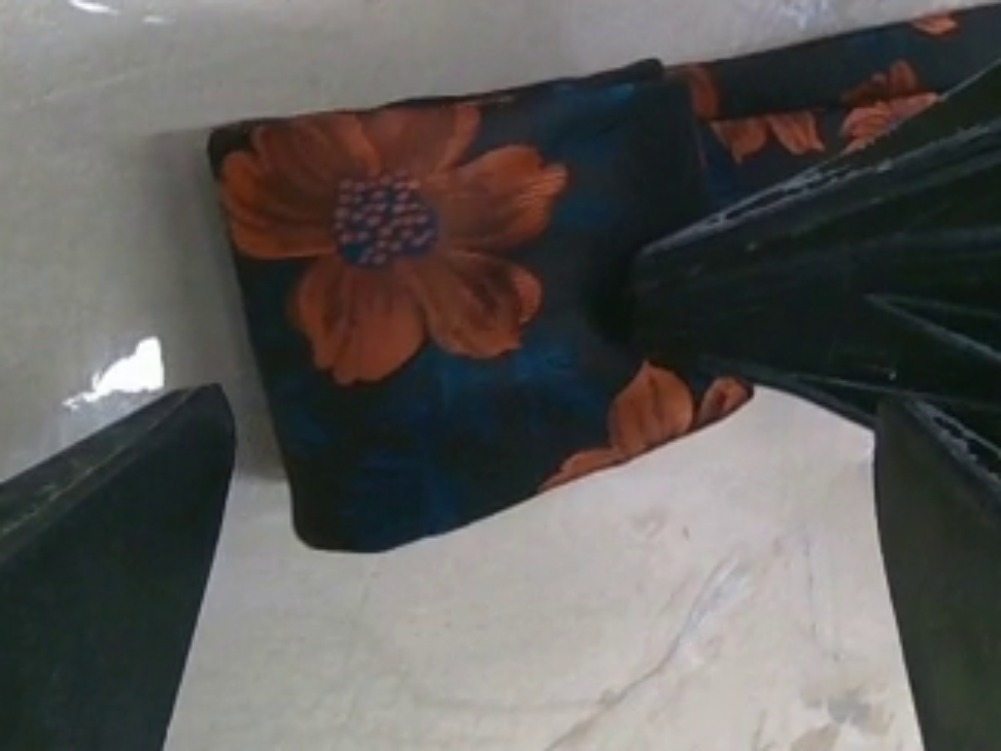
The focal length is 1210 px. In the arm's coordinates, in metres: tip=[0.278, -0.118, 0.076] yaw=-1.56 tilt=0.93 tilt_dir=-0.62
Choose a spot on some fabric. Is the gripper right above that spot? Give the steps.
Fabric: pixel (430, 245)
Spot straight below the gripper: (409, 360)
Error right in the picture ≈ 0.005 m
Error up in the picture ≈ 0.016 m
Picture right, in the arm's axes = (cos(yaw), sin(yaw)) = (cos(-1.56), sin(-1.56)) = (0.011, -1.000)
Picture up, in the arm's axes = (-sin(yaw), cos(yaw)) = (1.000, 0.011)
Move = error right · picture right + error up · picture up = 0.005 · (0.011, -1.000) + 0.016 · (1.000, 0.011) = (0.016, -0.005) m
Goal = tip + move = (0.278, -0.118) + (0.016, -0.005) = (0.294, -0.123) m
Length of the move = √(0.016² + (-0.005)²) = 0.017 m
Lined up (within 0.02 m)? 0.017 < 0.02, so yes
